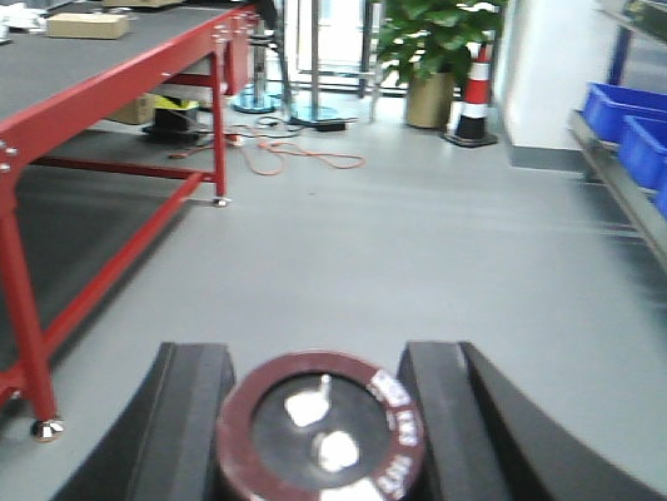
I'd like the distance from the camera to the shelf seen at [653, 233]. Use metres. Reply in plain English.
Somewhere near 1.79 m.

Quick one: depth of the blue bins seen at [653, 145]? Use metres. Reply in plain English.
It's 1.93 m away.

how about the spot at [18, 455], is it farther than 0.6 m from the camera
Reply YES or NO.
YES

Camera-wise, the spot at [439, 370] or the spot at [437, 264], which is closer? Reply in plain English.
The spot at [439, 370], by the look of it.

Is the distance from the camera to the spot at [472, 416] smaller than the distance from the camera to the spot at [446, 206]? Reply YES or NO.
YES

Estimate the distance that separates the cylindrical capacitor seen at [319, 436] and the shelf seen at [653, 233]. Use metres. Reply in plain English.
approx 1.93 m

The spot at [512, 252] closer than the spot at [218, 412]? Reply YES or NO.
NO

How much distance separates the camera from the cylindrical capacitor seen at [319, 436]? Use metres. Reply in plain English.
I'd say 0.09 m.

